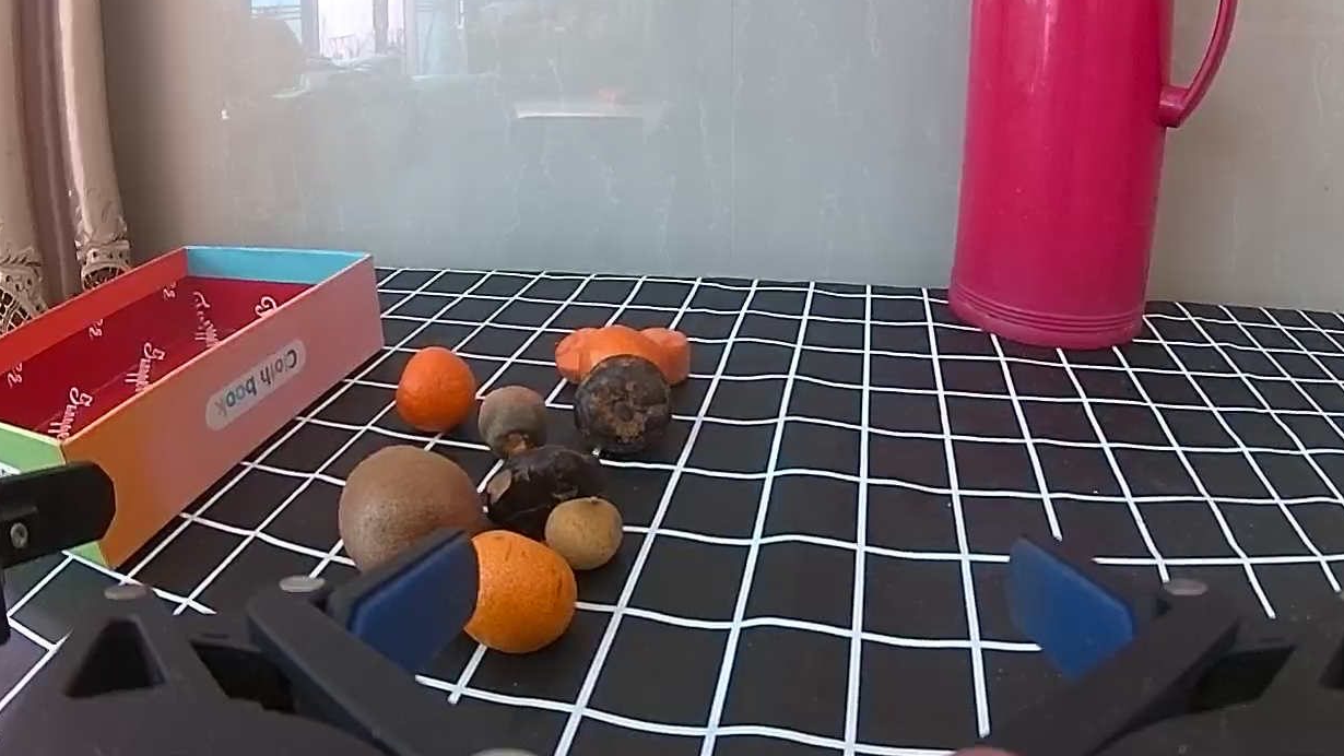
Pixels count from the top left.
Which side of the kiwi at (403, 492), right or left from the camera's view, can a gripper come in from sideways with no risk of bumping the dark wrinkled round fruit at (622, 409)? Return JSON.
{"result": "left"}
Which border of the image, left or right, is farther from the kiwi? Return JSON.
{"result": "right"}
